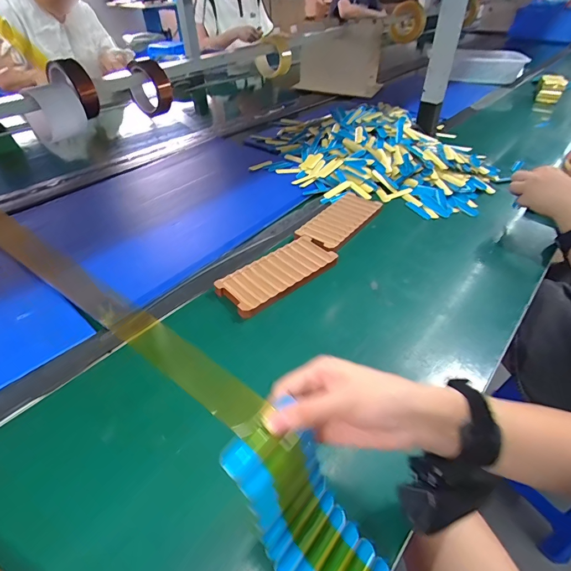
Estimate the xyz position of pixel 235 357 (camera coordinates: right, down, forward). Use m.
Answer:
(-0.062, 0.090, 0.443)

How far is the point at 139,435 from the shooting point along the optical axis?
0.35 m

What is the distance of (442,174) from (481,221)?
0.13 m

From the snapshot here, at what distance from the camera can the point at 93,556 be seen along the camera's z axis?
11.03 inches

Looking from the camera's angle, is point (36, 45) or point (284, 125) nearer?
point (284, 125)

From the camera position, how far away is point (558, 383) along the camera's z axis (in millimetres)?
642

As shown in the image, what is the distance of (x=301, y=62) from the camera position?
1265 millimetres

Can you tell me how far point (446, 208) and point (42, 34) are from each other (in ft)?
5.58

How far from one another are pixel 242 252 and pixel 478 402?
15.57 inches

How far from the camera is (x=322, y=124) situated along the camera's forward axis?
91.5 cm

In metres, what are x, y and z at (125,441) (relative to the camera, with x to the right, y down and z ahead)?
(-0.156, 0.151, 0.346)

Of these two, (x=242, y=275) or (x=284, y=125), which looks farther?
(x=284, y=125)

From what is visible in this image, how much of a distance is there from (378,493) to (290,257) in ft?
1.07

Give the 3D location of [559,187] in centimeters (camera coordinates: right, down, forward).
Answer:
(39.6, -14.1, 51.5)

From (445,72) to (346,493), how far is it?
2.819ft

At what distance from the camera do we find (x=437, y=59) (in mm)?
773

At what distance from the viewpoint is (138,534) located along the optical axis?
11.48 inches

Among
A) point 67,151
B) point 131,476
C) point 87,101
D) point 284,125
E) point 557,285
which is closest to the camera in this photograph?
point 131,476

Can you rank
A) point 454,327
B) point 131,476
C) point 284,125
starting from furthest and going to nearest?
1. point 284,125
2. point 454,327
3. point 131,476

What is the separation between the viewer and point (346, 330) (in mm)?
457

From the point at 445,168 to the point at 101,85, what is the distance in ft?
5.07

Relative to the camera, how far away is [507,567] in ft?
1.48
